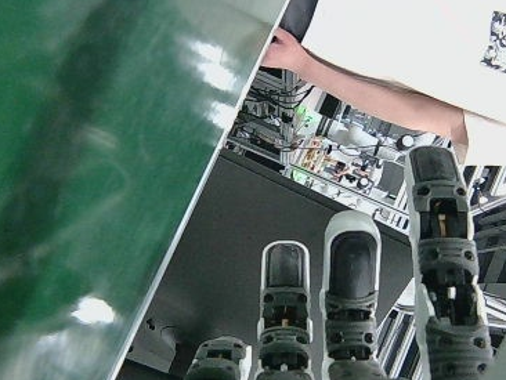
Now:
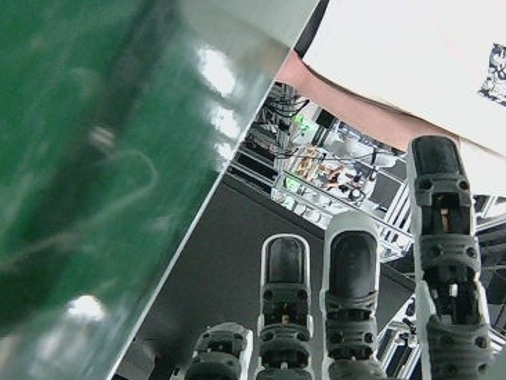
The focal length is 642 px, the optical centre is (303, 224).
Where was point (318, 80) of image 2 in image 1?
[319, 64]
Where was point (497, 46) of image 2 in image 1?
[497, 13]
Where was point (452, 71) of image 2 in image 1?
[453, 43]
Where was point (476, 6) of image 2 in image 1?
out of view
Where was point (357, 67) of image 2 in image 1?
[356, 46]
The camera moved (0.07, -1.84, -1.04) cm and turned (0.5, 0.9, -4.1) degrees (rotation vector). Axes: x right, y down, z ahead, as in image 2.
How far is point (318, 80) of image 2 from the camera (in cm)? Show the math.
Match in image 1: (319, 64)
Lens distortion: small
With the camera's turn undone = (319, 64) rotated by (-0.5, -0.9, 4.1) degrees = (320, 71)
Parallax in y = 71 - 80 = -9 px, too small to triangulate
Depth by eye ~ 134.3 cm
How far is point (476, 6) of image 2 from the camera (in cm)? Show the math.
Match in image 1: out of view, so can't triangulate
Depth by eye ~ 130.2 cm
